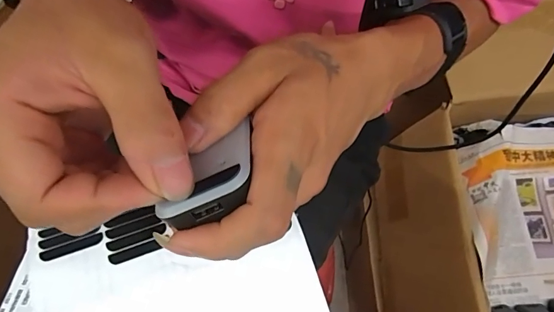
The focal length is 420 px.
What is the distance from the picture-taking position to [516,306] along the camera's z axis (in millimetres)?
554

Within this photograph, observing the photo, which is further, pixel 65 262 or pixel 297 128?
pixel 65 262

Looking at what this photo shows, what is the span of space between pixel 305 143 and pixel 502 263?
52.6 cm

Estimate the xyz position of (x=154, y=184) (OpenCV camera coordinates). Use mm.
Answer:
(-46, 10, 156)

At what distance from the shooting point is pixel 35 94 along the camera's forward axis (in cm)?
14.8

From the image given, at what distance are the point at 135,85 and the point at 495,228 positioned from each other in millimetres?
554

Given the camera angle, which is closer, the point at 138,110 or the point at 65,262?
the point at 138,110

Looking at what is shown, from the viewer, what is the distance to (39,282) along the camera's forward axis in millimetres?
251

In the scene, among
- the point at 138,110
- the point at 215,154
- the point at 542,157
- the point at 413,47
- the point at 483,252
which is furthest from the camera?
the point at 542,157

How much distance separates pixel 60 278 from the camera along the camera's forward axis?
25.3 cm

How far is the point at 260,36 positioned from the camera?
0.34m

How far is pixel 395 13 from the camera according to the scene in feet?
0.99

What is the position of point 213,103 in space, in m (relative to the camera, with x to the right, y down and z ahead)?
(-0.028, -0.023, 0.182)

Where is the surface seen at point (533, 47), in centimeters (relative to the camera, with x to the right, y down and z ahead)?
(42.4, -17.9, 68.7)

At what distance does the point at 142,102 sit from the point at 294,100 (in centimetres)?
6.3

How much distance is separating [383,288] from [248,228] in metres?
0.63

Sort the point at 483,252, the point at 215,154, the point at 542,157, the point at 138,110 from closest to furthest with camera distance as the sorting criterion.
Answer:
the point at 138,110, the point at 215,154, the point at 483,252, the point at 542,157

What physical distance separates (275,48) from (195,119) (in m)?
0.05

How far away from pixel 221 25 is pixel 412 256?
20.88 inches

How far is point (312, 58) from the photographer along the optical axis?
0.654ft

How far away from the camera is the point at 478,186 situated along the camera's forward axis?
0.59 metres

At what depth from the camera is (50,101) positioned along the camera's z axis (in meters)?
0.15
